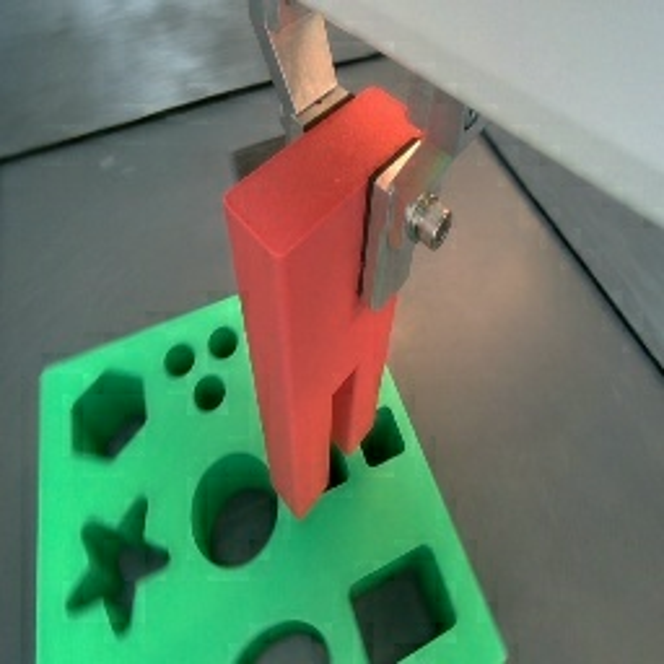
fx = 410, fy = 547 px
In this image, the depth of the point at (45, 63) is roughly 46.5 cm.
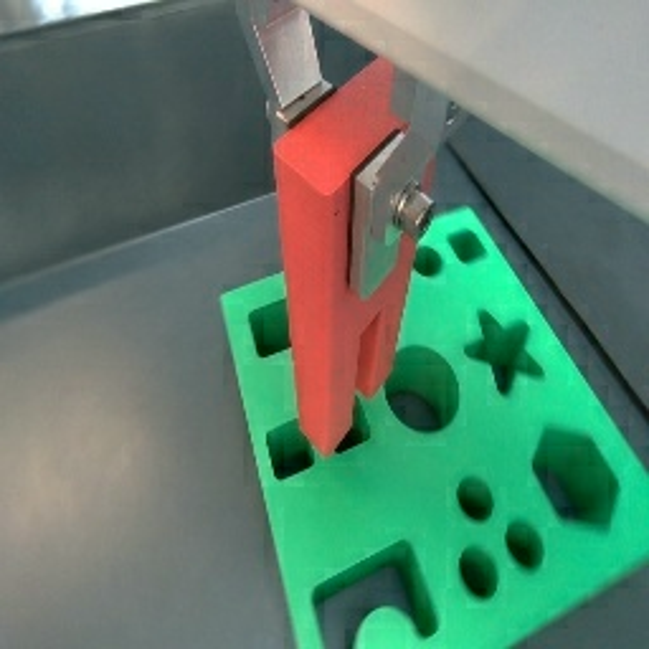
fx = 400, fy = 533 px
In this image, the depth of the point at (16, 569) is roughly 26.8 cm.
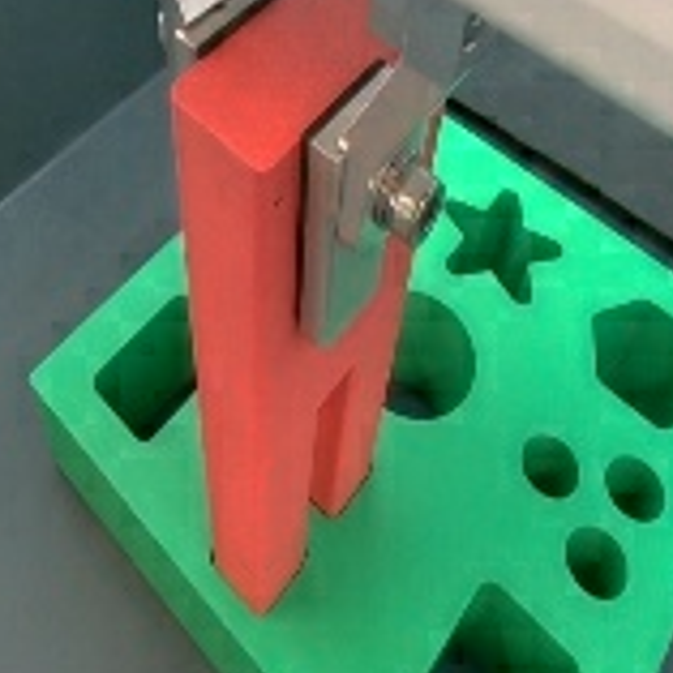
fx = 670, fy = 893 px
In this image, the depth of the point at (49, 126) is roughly 39.2 cm.
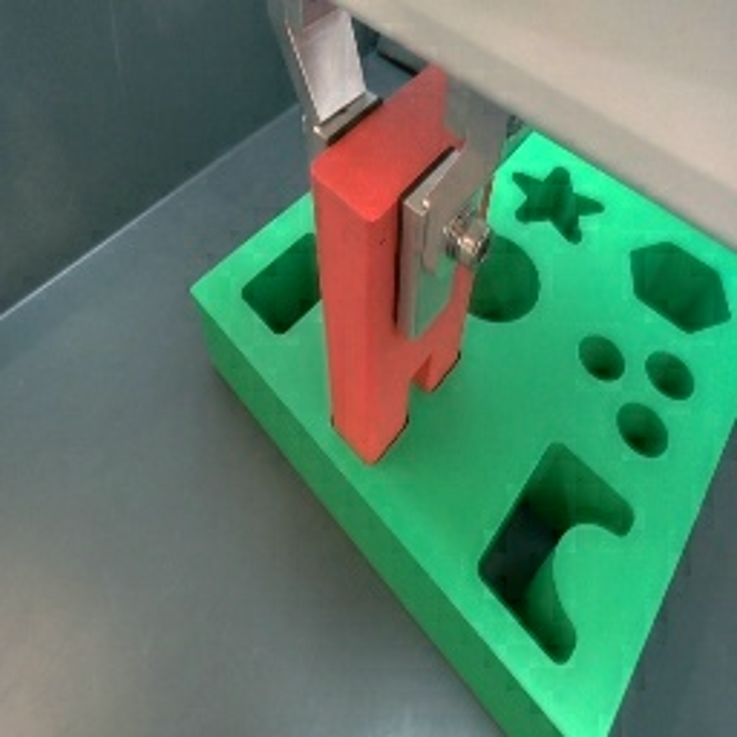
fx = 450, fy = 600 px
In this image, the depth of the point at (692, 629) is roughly 20.8 cm.
